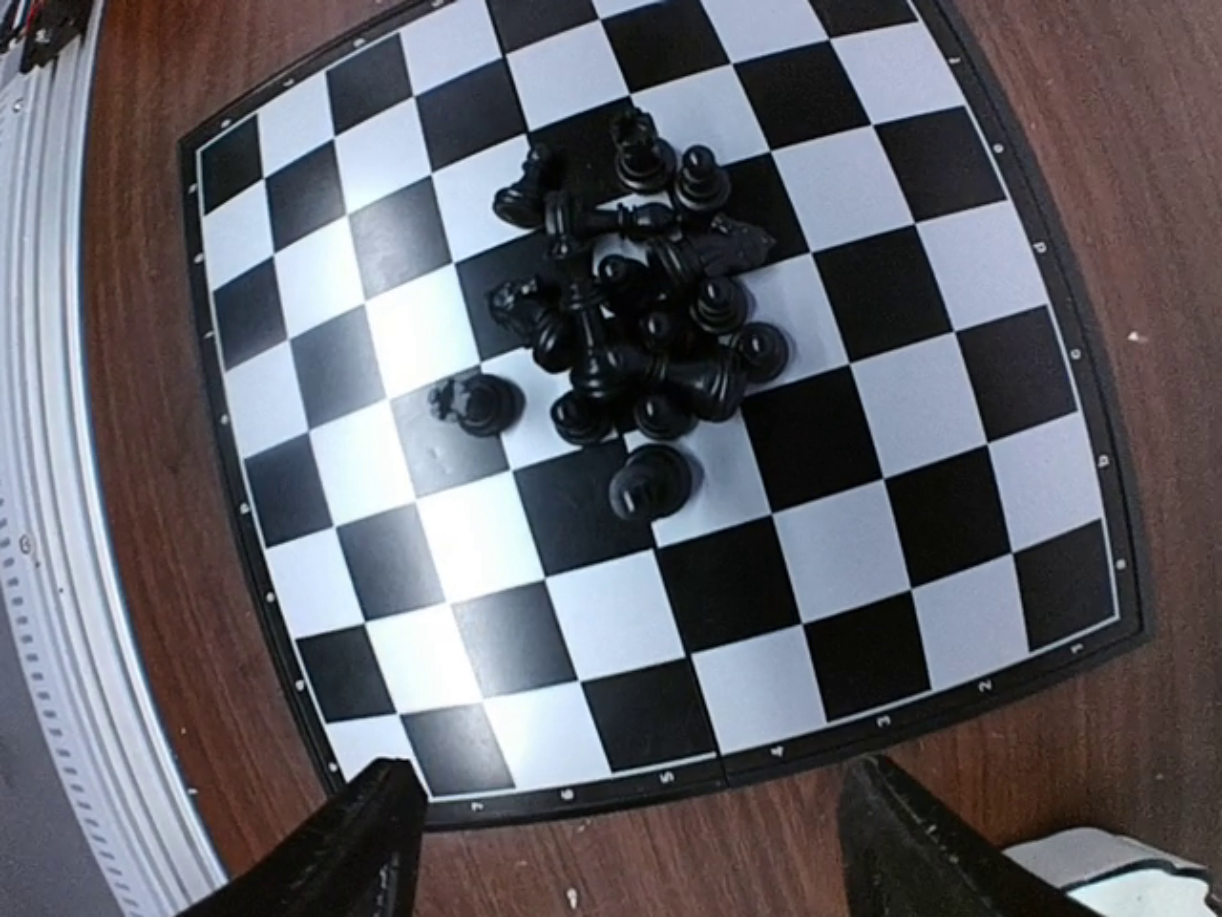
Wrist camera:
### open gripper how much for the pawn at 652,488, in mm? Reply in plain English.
The breadth of the pawn at 652,488 is about 23 millimeters.

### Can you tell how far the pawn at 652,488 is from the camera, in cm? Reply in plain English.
The distance from the camera to the pawn at 652,488 is 16.3 centimeters.

